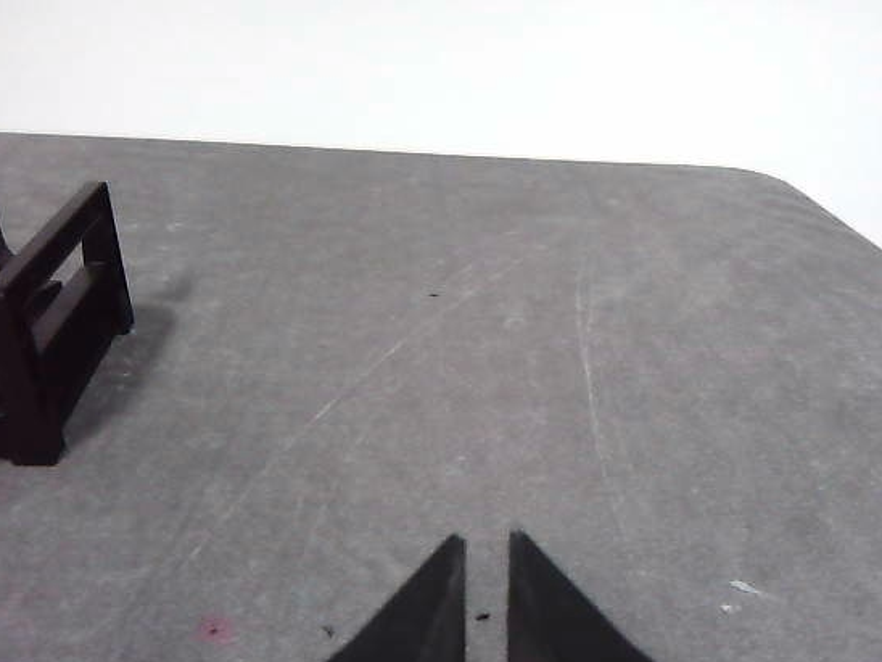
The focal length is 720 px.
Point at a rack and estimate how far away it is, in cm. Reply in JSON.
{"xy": [39, 339], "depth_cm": 29.8}
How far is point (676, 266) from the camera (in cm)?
52.9
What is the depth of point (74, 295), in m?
0.333
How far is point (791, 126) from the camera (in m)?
0.716
